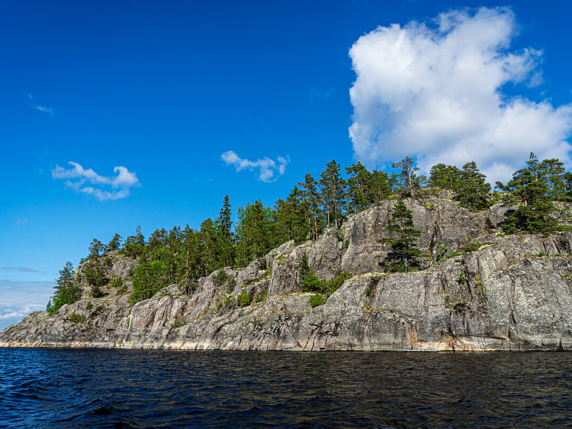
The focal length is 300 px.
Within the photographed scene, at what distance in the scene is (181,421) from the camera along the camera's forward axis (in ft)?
49.2

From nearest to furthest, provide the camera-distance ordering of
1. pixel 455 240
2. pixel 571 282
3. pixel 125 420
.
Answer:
pixel 125 420
pixel 571 282
pixel 455 240

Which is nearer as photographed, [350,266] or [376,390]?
[376,390]

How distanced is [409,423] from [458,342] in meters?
37.9

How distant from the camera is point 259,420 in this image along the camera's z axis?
15.0 meters

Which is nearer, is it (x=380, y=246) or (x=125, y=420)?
(x=125, y=420)

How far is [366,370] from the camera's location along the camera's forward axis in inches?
1112

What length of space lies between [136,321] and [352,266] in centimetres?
5655

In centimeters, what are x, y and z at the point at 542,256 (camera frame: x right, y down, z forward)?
(4237, 703, 4805)

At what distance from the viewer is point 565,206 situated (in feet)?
216

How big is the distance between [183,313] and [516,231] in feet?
252

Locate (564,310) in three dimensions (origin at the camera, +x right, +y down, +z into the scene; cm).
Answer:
(4002, 1390, 4170)

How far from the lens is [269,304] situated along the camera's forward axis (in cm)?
6391

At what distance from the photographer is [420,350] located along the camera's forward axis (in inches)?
1778

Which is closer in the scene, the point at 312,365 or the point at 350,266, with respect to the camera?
the point at 312,365

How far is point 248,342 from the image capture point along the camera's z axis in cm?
5816

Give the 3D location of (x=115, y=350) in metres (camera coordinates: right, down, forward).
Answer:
(-38.06, 30.54, 67.90)

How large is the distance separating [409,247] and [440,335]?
2675 cm

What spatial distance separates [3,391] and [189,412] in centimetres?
1957

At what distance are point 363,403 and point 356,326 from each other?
35.1m

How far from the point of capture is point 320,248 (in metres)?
76.1

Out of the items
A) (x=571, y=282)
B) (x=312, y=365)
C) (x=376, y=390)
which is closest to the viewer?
(x=376, y=390)

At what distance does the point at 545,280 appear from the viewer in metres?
44.6
